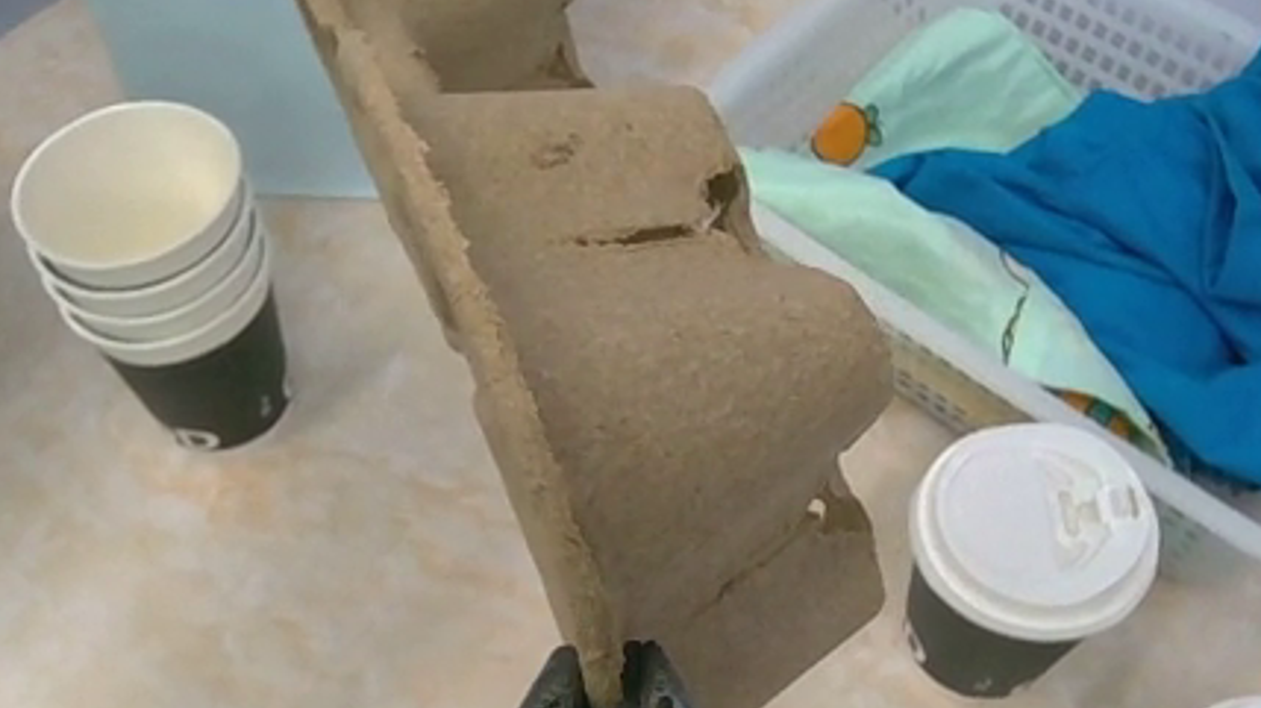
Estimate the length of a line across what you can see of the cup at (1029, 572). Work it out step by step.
Physical size ~ 8.5 cm
Edge pixels: (949, 451), (1076, 642)
Size in the image = sqrt((1076 - 949)**2 + (642 - 451)**2) = 229 px
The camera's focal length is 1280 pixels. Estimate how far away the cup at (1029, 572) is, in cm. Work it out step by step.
Depth = focal length * physical size / size in the image = 1280 * 8.5 / 229 = 47.5 cm
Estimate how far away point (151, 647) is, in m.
0.57
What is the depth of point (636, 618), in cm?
13.6
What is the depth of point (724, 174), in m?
0.17
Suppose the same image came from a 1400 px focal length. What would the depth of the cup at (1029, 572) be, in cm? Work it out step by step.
Depth = focal length * physical size / size in the image = 1400 * 8.5 / 229 = 52.0 cm
